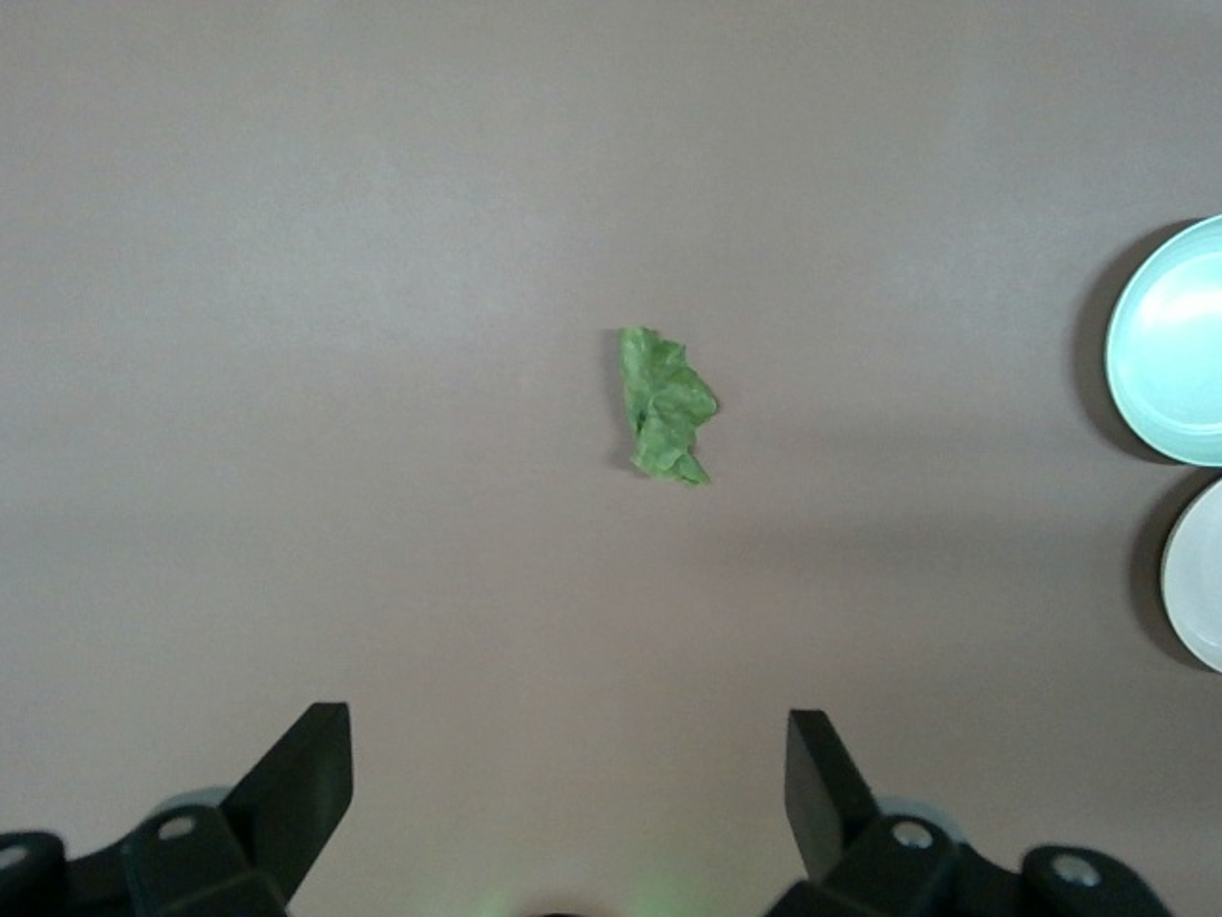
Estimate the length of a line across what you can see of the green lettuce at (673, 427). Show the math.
Physical size ≈ 11.8 cm
Opposite edges: (662, 339), (681, 481)
Size in the image = sqrt((681 - 662)^2 + (481 - 339)^2) = 143 px
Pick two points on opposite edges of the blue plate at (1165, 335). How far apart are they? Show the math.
Physical size ≈ 16.2 cm
Opposite edges: (1163, 245), (1163, 451)
Size in the image = 451 - 245 = 206 px
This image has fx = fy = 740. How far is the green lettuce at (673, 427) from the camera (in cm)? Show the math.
Distance = focal length * physical size / size in the image = 740 * 11.8 / 143 = 61.1 cm
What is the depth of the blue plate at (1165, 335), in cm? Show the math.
Distance = focal length * physical size / size in the image = 740 * 16.2 / 206 = 58.2 cm
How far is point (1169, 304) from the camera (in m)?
0.587
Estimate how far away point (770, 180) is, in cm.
58.9
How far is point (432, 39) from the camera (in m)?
0.578
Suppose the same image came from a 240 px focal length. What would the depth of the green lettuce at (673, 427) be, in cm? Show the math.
Distance = focal length * physical size / size in the image = 240 * 11.8 / 143 = 19.8 cm
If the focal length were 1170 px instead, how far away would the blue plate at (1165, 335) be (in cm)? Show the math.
Distance = focal length * physical size / size in the image = 1170 * 16.2 / 206 = 92.0 cm
